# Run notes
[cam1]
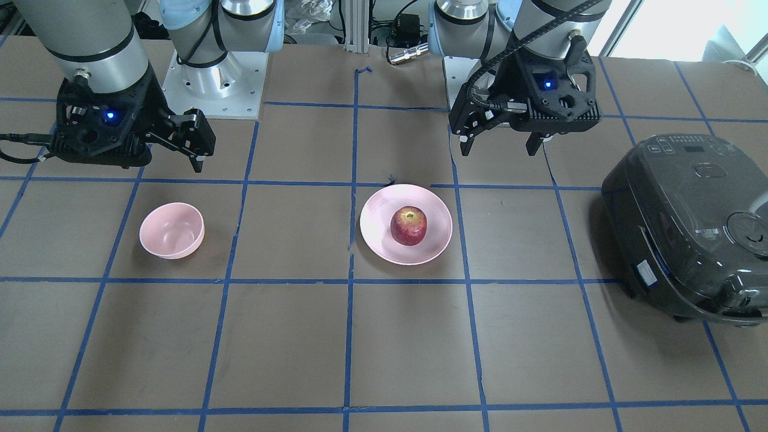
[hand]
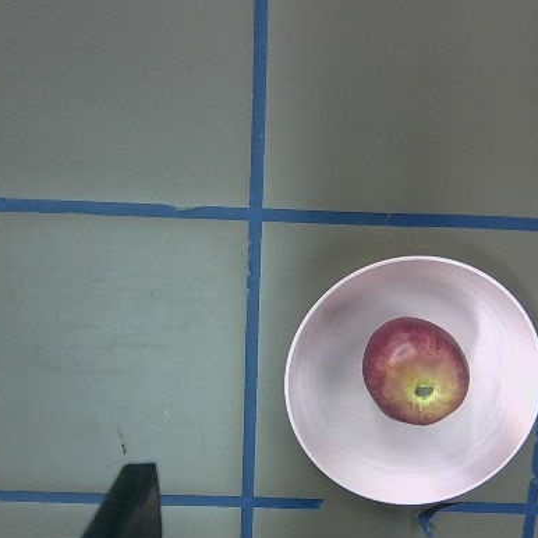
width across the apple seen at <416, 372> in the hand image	2.8 inches
